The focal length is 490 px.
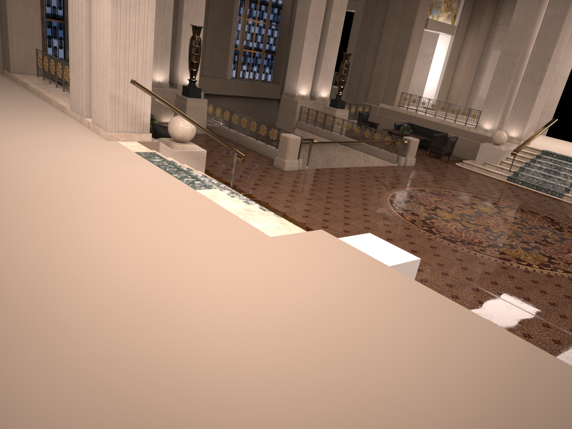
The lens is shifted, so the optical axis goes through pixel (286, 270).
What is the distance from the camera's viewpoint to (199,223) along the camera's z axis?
5220 millimetres

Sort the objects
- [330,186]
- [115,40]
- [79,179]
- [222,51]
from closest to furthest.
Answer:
1. [79,179]
2. [115,40]
3. [330,186]
4. [222,51]

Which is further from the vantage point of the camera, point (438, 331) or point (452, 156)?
point (452, 156)

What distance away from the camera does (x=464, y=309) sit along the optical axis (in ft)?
14.5

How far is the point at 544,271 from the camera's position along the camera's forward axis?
8.58 m

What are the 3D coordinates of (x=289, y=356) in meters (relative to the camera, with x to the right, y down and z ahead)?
(0.02, 0.58, 3.31)

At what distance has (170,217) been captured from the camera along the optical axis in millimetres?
5242

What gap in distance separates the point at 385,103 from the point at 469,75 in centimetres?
526

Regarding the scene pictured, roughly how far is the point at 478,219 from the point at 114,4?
26.9 ft

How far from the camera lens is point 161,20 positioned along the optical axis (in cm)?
1381

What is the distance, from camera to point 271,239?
5.17 m

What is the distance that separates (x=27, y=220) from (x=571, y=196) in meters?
14.6

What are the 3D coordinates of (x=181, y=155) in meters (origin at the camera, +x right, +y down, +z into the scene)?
(-1.85, -2.05, 8.68)

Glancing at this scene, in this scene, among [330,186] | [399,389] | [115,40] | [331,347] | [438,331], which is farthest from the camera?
[330,186]

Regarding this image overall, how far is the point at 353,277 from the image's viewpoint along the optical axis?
15.2ft

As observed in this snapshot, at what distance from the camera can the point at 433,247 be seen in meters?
8.72

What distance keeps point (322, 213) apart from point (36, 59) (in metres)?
8.00

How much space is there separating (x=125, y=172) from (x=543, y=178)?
13.6 metres

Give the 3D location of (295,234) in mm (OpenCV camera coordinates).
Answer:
(101, -403, 5414)

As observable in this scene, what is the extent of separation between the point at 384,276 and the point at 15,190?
155 inches

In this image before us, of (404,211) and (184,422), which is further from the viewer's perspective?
(404,211)

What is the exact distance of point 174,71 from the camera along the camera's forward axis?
49.1 ft

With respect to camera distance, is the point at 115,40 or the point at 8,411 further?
the point at 115,40
